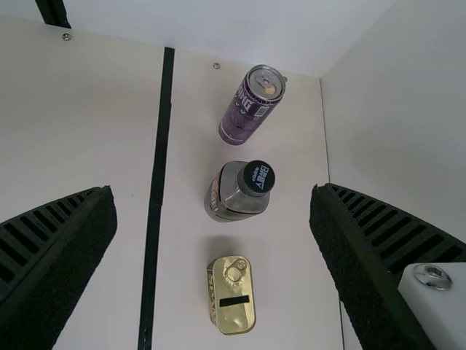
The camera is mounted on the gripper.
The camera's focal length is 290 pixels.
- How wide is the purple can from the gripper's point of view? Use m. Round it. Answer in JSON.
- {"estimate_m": 0.05}
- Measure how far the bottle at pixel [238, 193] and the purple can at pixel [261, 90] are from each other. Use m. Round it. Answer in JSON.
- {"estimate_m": 0.14}
